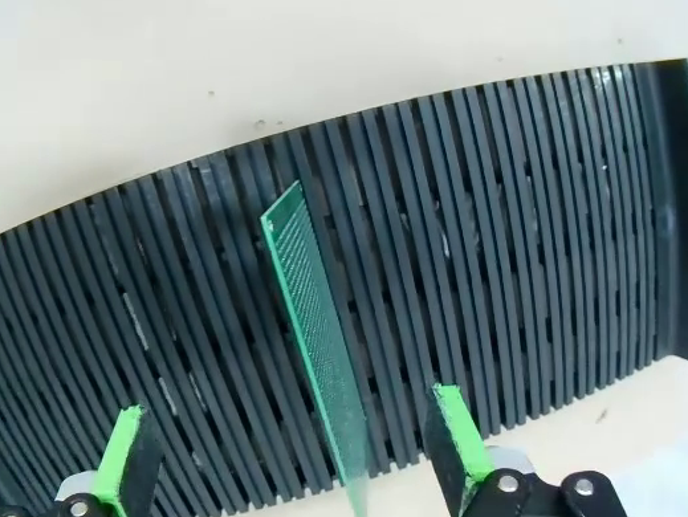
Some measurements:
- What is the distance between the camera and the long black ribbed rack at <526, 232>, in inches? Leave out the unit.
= 8.3
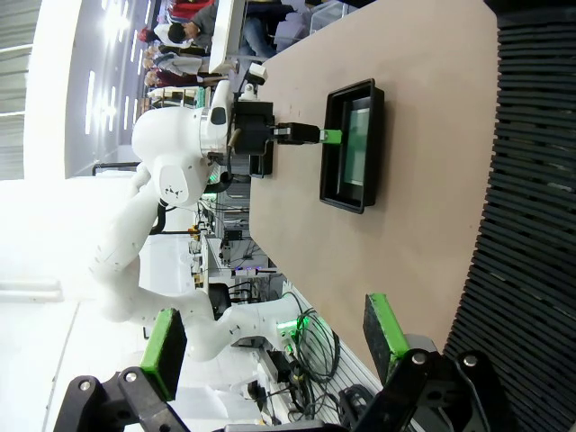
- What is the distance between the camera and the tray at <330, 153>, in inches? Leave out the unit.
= 21.5
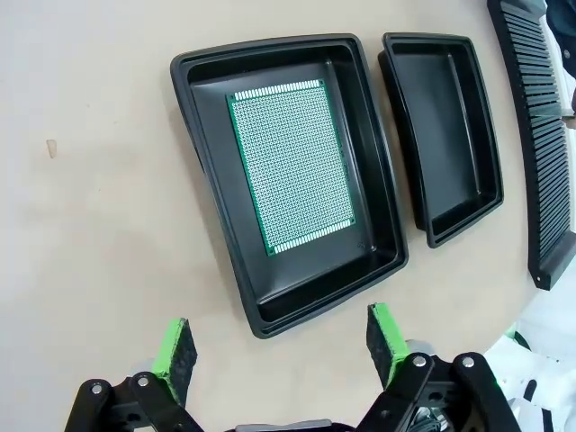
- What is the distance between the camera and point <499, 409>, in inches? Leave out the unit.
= 2.6
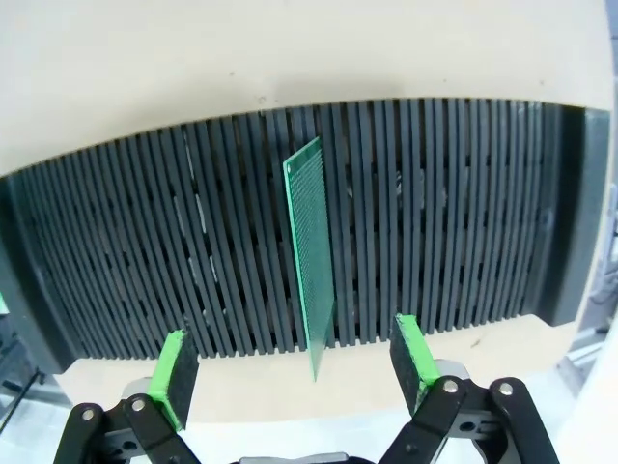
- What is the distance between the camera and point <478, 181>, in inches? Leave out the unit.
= 8.1
